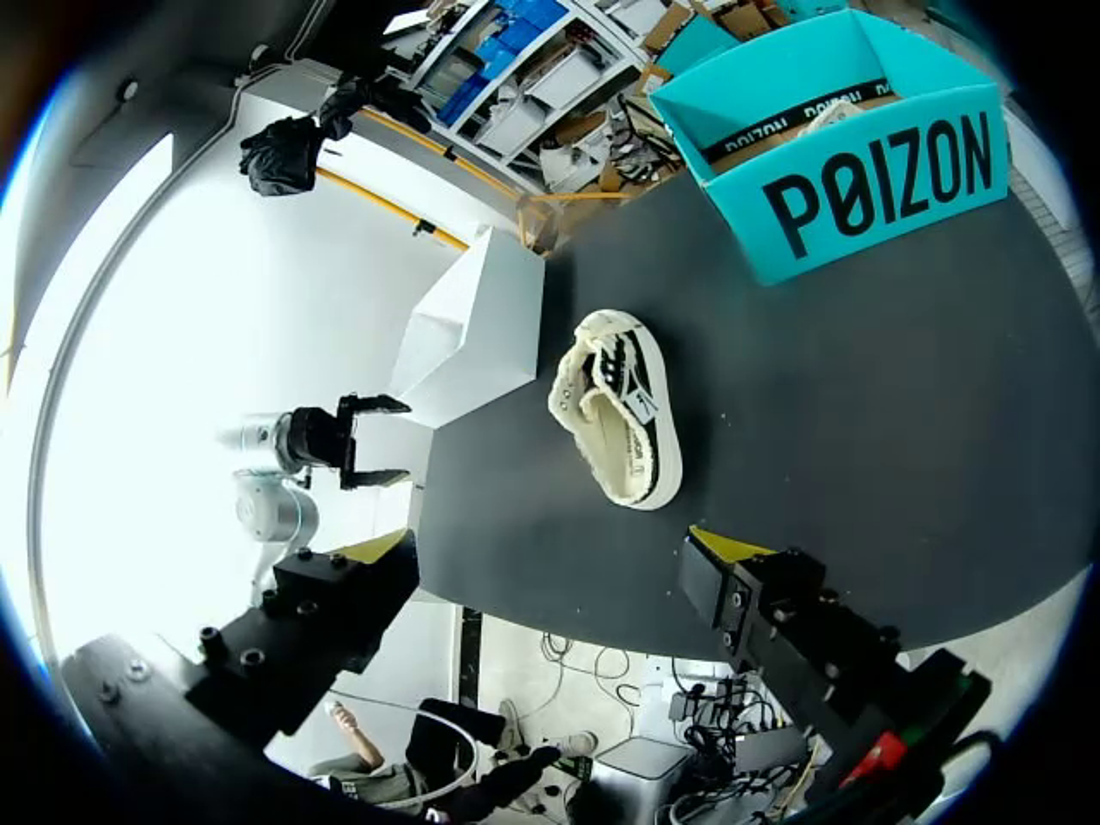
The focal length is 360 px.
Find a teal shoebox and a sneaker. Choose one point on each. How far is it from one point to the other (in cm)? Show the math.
Teal shoebox: at (812, 198), depth ≈ 21.3 cm
Sneaker: at (612, 382), depth ≈ 34.7 cm
Gap in the image plane ≈ 23.0 cm
Depth gap = 34.7 − 21.3 = 13.4 cm
Straight-line distance = √(gap in the image plane² + depth gap²) = √(23.0² + 13.4²) = 26.6 cm
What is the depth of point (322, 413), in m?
0.413
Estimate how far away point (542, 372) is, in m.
0.597
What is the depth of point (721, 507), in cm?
30.5
